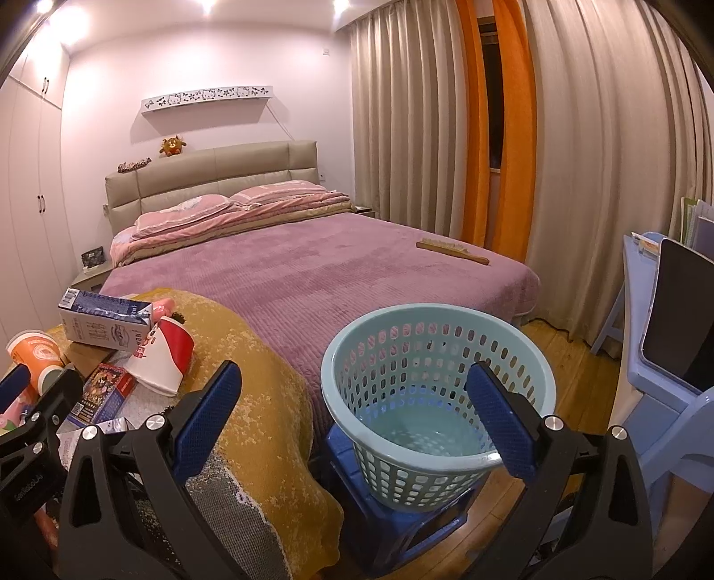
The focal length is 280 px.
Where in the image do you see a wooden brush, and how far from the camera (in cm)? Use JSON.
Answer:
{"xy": [451, 252], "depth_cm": 110.4}

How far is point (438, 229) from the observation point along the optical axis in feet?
6.571

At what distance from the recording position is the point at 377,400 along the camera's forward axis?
1.368ft

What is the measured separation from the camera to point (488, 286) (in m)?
0.876

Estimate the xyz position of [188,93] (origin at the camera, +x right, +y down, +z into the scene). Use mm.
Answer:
(-1382, -1623, 1501)

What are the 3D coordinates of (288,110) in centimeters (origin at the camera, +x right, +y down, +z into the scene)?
(-65.0, -171.3, 216.9)

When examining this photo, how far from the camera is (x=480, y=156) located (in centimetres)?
152.9

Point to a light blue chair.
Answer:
[661,402]

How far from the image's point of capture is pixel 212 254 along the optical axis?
3.987 ft

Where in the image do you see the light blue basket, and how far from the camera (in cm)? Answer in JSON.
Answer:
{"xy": [440, 330], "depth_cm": 40.2}

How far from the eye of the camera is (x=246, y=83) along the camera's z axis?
179.4 centimetres

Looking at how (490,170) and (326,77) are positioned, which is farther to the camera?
(326,77)

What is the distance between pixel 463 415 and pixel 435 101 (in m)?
2.096

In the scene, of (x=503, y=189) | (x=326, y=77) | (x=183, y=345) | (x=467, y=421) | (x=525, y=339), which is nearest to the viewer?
(x=183, y=345)

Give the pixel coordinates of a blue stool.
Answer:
(349, 456)

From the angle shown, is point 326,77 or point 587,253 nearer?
point 587,253

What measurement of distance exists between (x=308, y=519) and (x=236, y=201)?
1.886 m

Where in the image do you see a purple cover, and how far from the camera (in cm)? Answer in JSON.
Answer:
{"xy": [313, 268], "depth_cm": 99.3}

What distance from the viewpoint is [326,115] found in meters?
2.391

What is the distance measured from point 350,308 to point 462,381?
390mm

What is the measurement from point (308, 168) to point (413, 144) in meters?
0.992

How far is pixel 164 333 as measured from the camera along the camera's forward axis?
0.224m
